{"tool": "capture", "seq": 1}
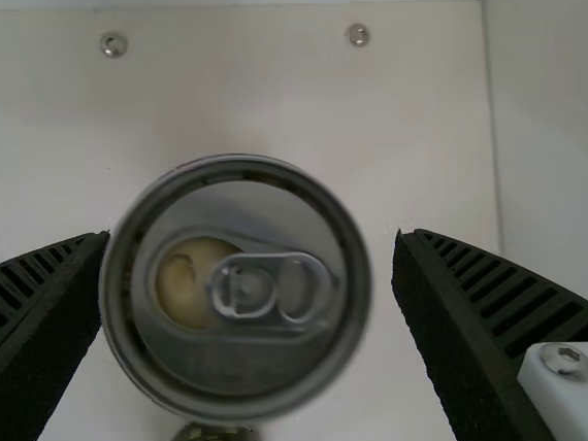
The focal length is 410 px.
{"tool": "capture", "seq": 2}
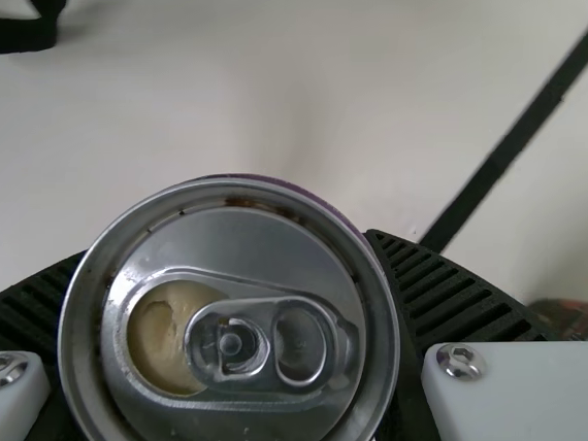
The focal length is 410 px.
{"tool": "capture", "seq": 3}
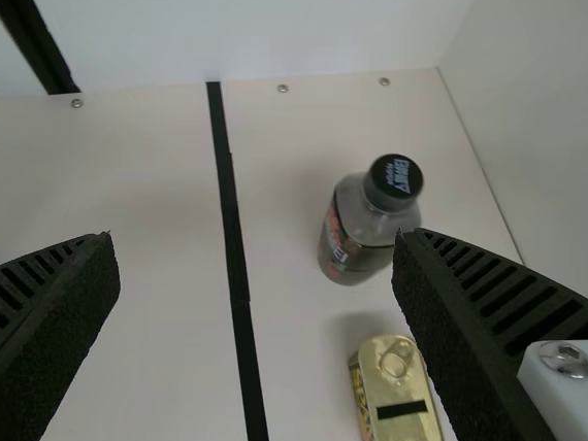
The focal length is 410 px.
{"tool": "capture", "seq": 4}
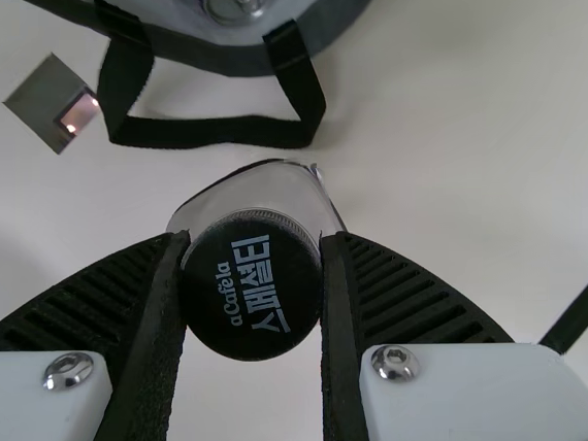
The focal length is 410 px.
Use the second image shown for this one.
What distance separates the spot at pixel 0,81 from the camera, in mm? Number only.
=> 276
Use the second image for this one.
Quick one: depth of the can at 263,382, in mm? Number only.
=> 70
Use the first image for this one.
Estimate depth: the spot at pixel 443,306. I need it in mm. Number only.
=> 83
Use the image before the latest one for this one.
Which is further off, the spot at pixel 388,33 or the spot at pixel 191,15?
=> spot at pixel 388,33
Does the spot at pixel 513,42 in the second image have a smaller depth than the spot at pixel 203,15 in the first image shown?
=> No
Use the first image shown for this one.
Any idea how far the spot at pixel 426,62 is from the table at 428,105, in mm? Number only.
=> 26
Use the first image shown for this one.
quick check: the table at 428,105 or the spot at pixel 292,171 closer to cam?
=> spot at pixel 292,171
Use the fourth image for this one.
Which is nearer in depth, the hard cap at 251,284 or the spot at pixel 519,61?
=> hard cap at 251,284
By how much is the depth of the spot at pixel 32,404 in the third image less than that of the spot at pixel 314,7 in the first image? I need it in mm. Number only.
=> 160
